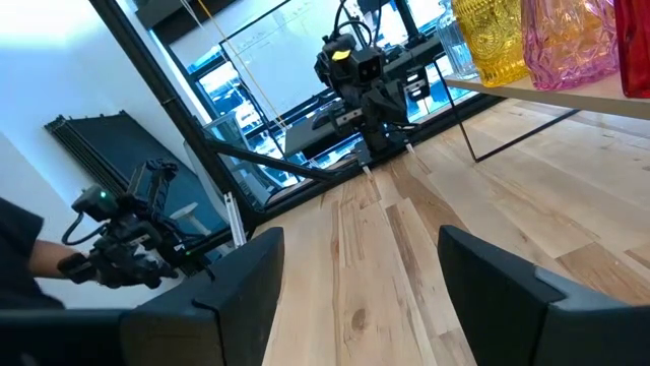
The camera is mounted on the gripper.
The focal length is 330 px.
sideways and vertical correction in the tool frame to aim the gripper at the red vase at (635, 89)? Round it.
right 16cm and up 4cm

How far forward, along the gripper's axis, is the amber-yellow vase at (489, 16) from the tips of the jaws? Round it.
25cm

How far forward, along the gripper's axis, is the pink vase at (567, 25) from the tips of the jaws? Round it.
15cm

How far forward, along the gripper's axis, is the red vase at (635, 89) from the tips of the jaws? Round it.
9cm

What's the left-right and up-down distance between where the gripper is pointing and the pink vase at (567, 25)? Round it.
right 15cm and up 8cm

